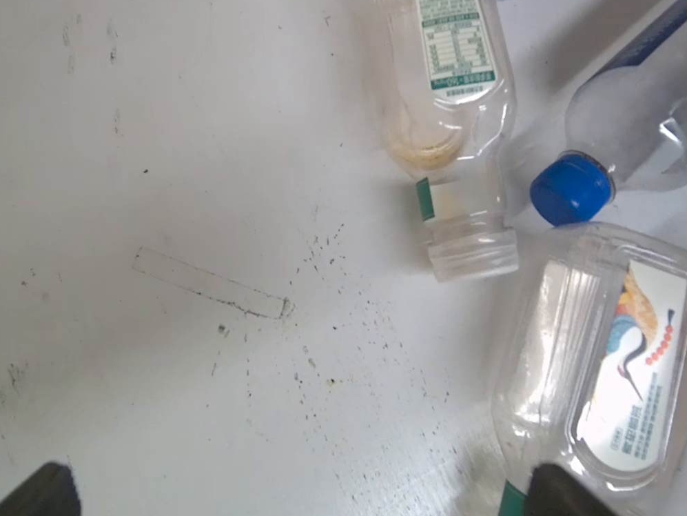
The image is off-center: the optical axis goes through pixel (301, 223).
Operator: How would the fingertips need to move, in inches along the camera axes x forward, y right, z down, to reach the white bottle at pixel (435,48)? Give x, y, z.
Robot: (4.3, 2.3, -4.9)
